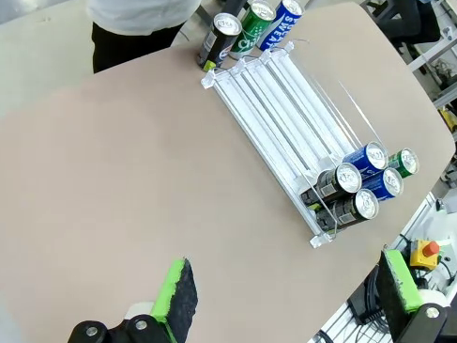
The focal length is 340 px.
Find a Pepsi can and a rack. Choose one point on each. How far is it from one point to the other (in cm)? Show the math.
Pepsi can: pixel (370, 158), depth ≈ 55.6 cm
Rack: pixel (286, 115), depth ≈ 68.4 cm
Gap across the image ≈ 16.0 cm
Depth gap = 68.4 - 55.6 = 12.8 cm
Total distance = √(gap across the image² + depth gap²) = √(16.0² + 12.8²) = 20.5 cm
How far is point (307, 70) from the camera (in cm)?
77.1
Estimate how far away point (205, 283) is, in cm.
50.2
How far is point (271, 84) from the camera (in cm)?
69.3
